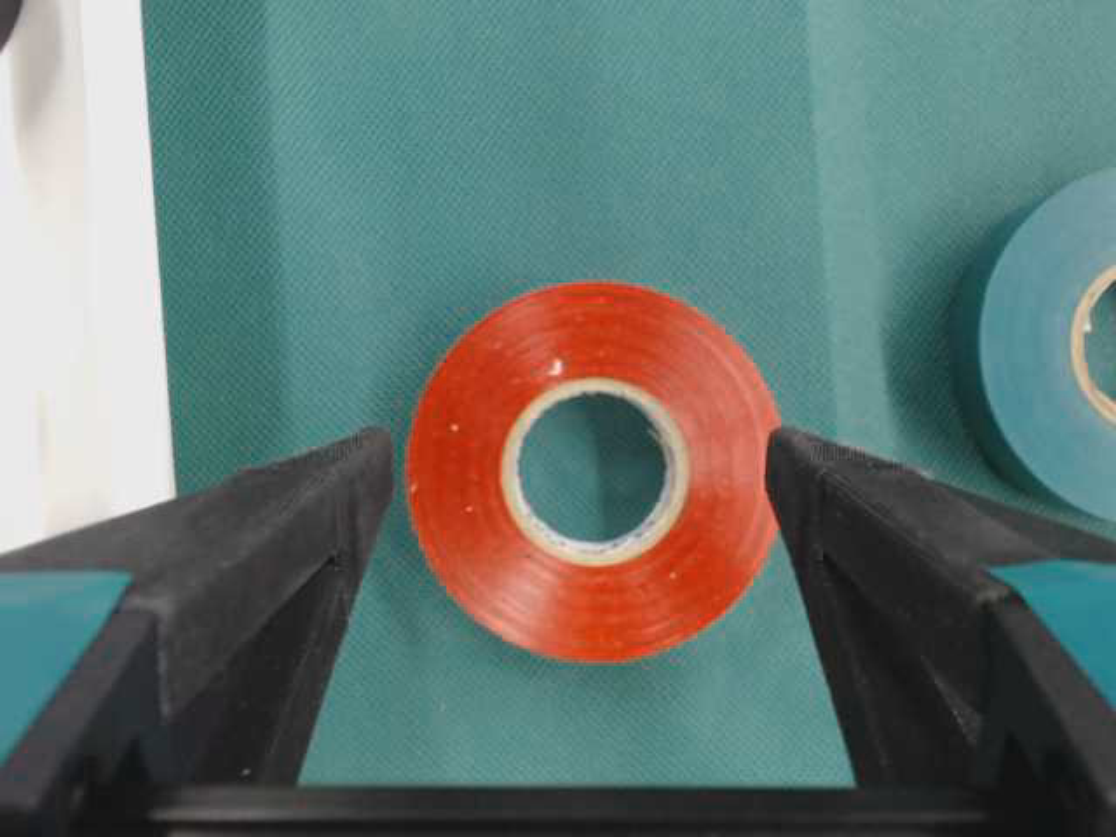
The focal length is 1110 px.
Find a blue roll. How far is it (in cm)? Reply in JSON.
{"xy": [1040, 417], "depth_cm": 21.6}
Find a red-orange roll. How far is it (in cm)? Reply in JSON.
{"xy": [625, 597], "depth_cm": 21.8}
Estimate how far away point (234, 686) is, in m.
0.130
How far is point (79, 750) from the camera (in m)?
0.087
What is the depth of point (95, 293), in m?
0.195
